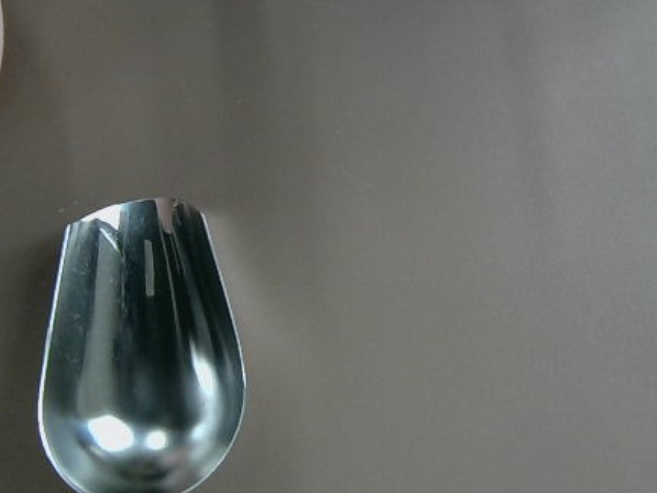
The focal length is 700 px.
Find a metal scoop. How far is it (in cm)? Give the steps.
Position in the image: (141, 348)
Opposite edges: (39, 378), (243, 407)
Span in the image = √((243 − 39)² + (407 − 378)²) = 206 px
Actual span ≈ 9.8 cm
Depth = focal length × actual span ÷ span in the image = 700 × 9.8 ÷ 206 = 33.3 cm
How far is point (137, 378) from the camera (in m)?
0.341
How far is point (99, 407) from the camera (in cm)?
33.6
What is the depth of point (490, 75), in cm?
37.3
